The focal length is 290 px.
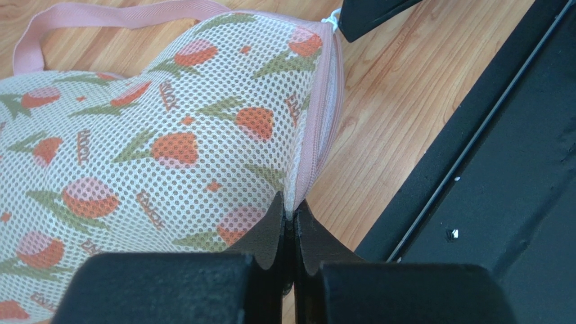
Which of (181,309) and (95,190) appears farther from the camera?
(95,190)

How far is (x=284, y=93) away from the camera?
0.516 feet

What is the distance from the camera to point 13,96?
207 mm

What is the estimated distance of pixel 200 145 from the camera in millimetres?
148

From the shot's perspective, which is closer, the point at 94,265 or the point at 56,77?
the point at 94,265

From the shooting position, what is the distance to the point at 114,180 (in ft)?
0.489

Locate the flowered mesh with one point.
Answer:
(155, 142)

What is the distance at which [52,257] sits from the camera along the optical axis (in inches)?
6.39

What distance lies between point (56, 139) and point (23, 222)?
48 mm

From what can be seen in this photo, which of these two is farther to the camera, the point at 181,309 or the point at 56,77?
the point at 56,77

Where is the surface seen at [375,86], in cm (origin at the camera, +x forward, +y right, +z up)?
(21.8, 6.2, 5.9)

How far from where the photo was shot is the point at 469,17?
0.218 metres

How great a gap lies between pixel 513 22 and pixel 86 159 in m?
0.299

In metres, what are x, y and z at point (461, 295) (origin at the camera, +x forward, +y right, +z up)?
(0.031, 0.018, -0.014)

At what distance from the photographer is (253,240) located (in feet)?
0.288

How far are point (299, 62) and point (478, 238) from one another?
0.167m

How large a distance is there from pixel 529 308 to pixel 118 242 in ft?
0.847

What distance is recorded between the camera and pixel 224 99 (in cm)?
15.7
